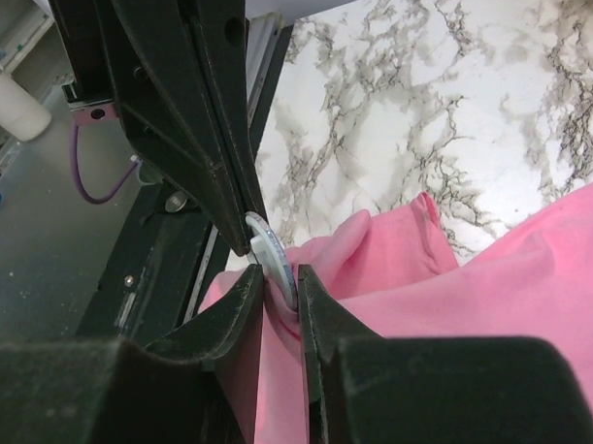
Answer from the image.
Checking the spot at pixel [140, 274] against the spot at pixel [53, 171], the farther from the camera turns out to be the spot at pixel [53, 171].
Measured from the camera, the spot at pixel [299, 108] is 456 millimeters away.
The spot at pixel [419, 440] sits 29 millimeters from the camera.
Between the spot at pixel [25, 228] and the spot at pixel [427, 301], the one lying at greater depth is the spot at pixel [25, 228].
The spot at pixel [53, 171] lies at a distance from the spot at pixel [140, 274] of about 341 millimeters.
